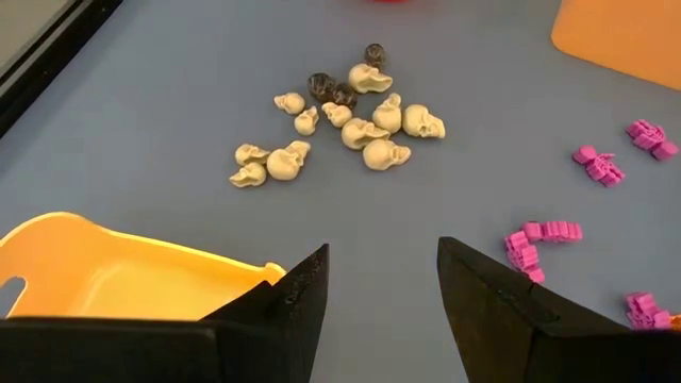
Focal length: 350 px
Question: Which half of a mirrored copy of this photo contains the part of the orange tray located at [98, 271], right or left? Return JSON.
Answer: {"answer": "right"}

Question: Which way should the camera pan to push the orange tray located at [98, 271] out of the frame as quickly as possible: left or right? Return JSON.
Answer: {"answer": "right"}

